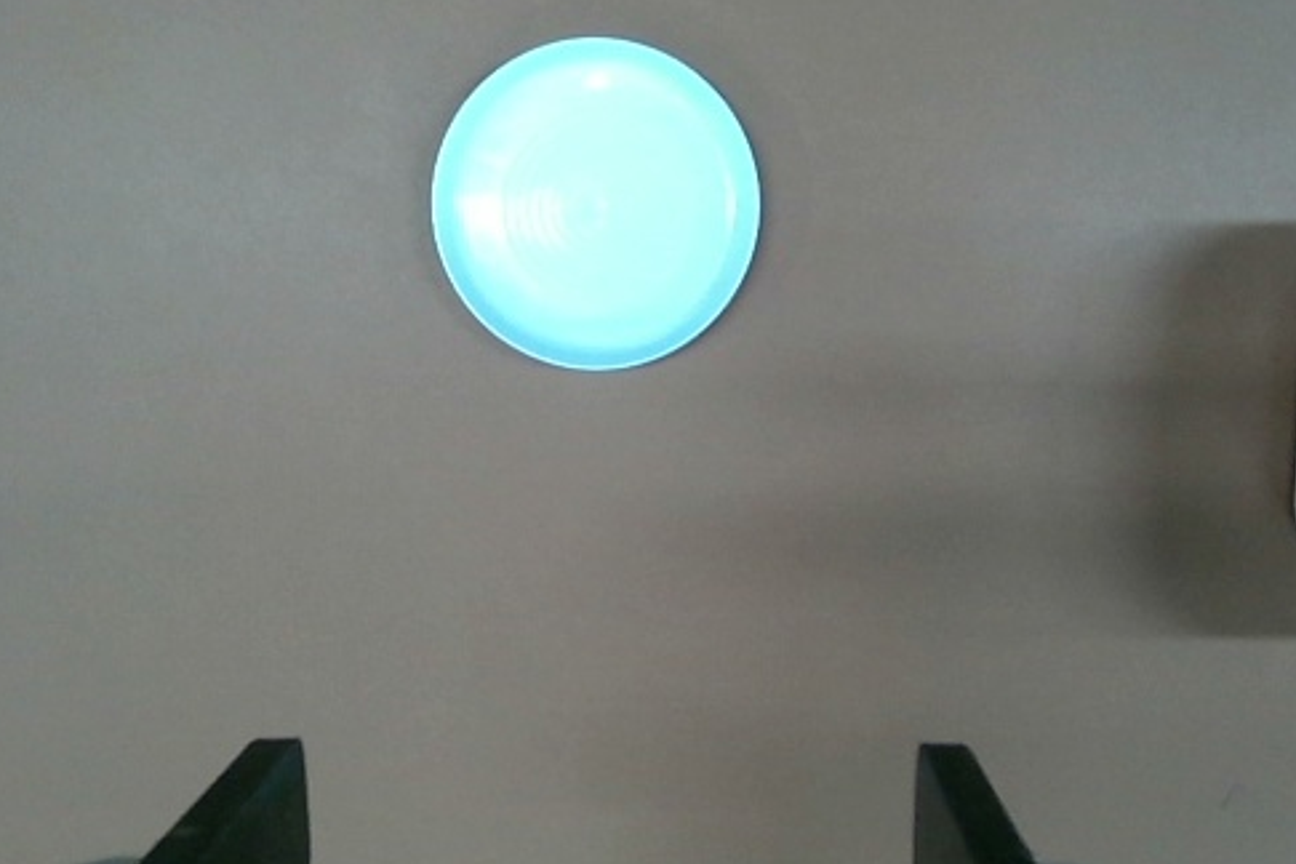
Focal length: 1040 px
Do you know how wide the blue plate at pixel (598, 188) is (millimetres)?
185 millimeters
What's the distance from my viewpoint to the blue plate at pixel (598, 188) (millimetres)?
593 millimeters
